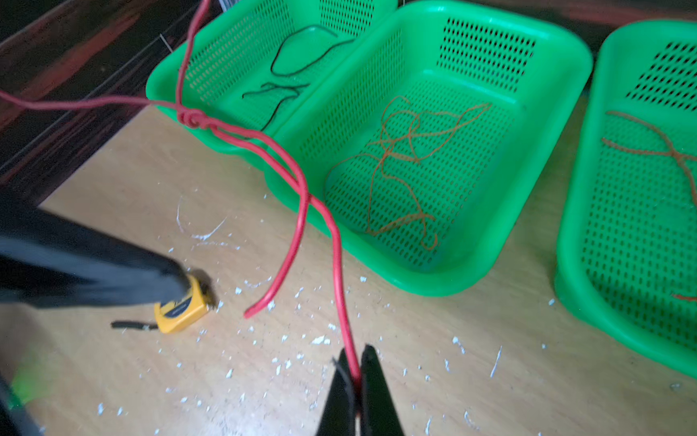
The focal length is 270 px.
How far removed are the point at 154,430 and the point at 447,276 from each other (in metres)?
0.35

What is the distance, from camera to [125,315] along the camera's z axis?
1.206ft

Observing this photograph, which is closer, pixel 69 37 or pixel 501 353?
pixel 501 353

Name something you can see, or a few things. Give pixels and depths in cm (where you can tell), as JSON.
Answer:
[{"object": "orange wire", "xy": [392, 147]}, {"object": "thin red wire", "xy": [340, 290]}, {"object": "tight twist", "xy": [193, 118]}, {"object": "pale wooden tabletop", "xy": [483, 357], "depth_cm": 28.1}, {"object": "black wire", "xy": [272, 65]}]

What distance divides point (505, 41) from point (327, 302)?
1.332ft

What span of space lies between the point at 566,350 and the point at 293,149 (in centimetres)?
35.9

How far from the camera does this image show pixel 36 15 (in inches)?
17.34

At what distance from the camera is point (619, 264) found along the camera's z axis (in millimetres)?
289

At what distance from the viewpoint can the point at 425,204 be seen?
0.35 metres

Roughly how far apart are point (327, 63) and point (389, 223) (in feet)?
1.12

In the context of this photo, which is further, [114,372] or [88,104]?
[88,104]

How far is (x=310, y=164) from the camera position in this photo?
36.8 centimetres

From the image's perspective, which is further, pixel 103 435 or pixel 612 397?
pixel 103 435

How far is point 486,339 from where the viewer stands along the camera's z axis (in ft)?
0.94

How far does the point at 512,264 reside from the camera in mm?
312

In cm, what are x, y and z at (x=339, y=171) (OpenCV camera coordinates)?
(-1.2, -6.6, 40.1)

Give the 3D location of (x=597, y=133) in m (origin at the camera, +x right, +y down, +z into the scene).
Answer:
(0.242, -0.077, 0.252)

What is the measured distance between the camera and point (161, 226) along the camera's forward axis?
0.42 m
